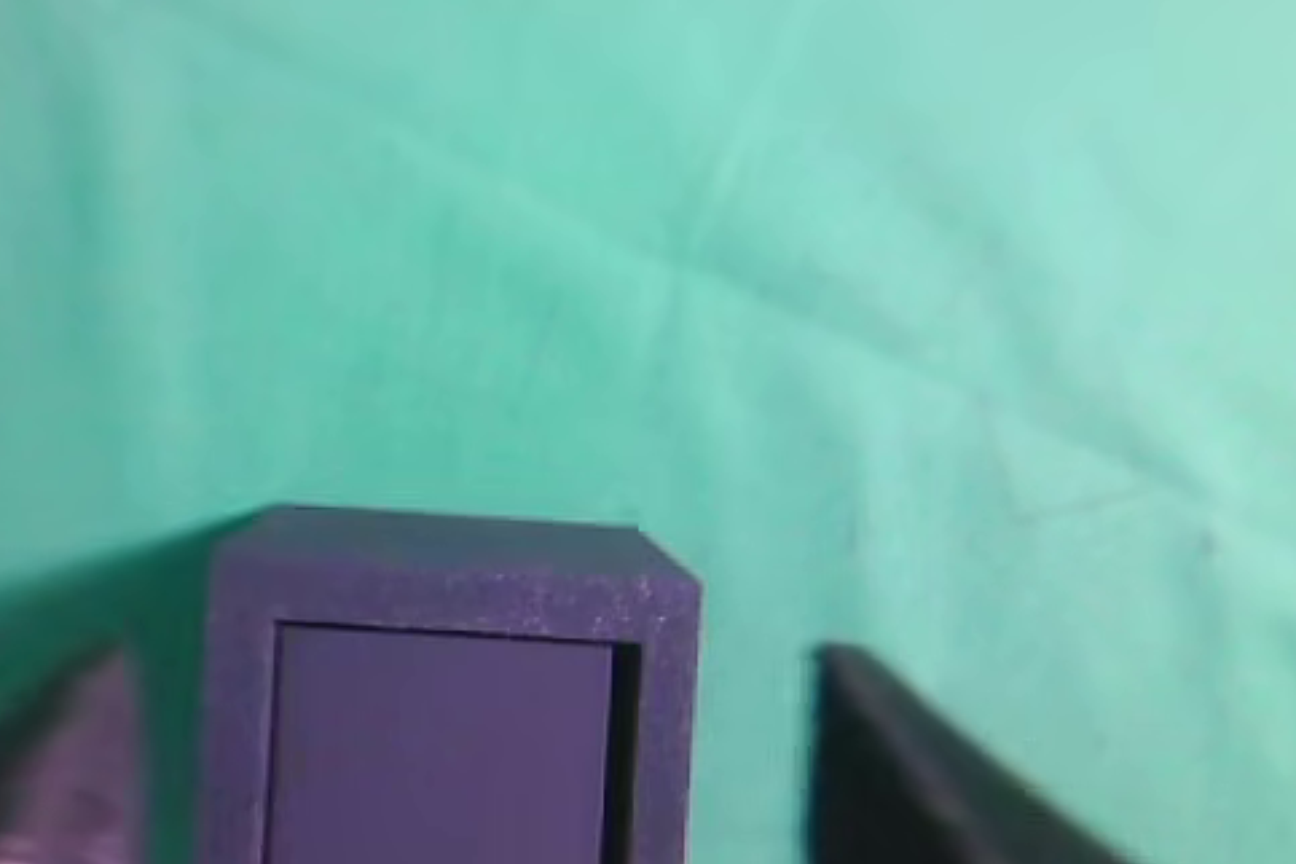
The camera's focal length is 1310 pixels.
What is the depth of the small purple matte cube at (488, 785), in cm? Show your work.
Physical size ≈ 8.0 cm
Edges: (203, 770), (685, 796)
Size in pixels = √((685 - 203)² + (796 - 770)²) = 483 px
Distance from the camera = focal length × physical size / size in pixels = 1310 × 8.0 / 483 = 21.7 cm
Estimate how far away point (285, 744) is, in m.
0.221
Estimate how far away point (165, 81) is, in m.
0.294
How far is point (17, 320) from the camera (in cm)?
29.3
